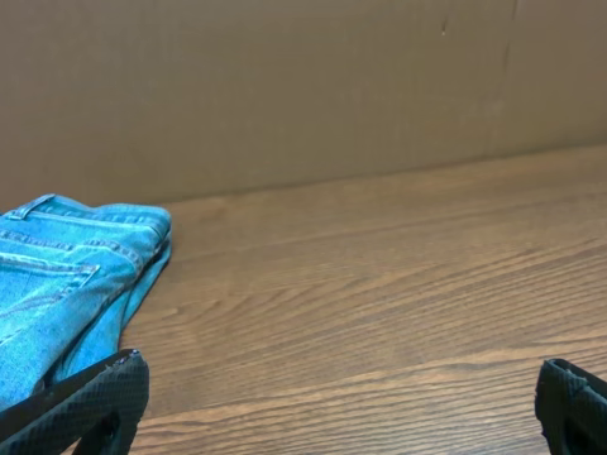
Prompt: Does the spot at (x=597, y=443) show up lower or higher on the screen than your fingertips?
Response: lower

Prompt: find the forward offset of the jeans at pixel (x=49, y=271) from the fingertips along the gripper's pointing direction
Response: 9.1 inches

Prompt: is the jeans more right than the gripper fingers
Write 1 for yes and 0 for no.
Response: 0

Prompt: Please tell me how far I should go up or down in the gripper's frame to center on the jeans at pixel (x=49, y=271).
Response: down by 4.7 inches

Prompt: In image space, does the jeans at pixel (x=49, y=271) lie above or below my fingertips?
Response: above

